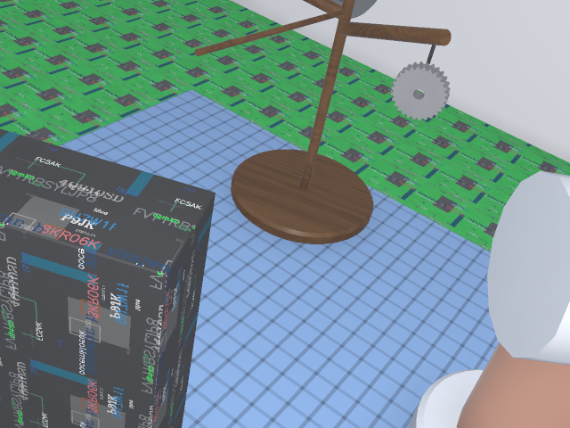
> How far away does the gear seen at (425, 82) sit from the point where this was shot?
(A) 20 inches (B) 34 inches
(A) 20 inches
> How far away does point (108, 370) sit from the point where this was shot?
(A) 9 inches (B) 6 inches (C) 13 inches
(C) 13 inches
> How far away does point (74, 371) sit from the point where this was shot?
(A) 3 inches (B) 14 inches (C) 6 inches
(B) 14 inches
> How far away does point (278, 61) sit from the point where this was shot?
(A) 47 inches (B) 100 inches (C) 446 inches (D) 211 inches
(B) 100 inches
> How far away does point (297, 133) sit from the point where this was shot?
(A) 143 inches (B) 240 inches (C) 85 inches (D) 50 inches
(C) 85 inches
